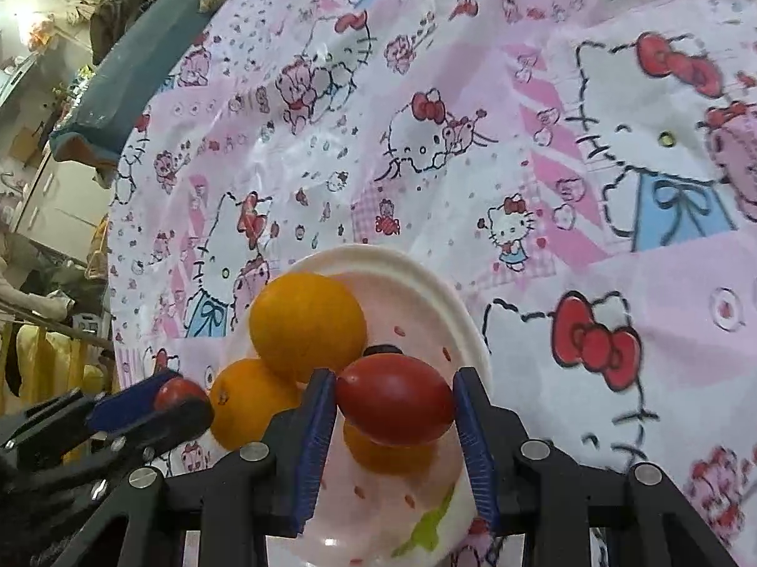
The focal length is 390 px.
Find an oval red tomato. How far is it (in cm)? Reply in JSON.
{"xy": [394, 397], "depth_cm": 11.0}
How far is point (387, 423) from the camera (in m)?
0.110
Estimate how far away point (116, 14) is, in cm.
50.0
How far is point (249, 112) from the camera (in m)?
0.332
